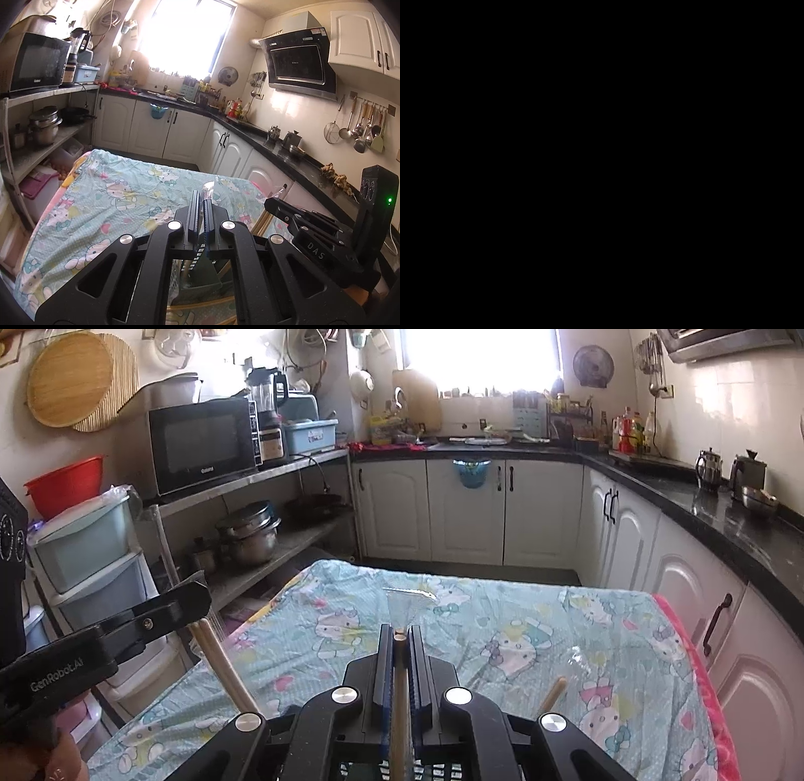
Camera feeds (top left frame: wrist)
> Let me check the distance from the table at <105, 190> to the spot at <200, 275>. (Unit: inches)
13.4 inches.
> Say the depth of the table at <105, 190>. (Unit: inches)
14.9 inches.
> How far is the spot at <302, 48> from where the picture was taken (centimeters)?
80.1 centimeters.
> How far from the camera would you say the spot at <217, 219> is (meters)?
0.088 meters.
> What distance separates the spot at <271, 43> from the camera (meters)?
1.086 meters.
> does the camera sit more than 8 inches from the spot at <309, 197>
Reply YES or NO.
YES.
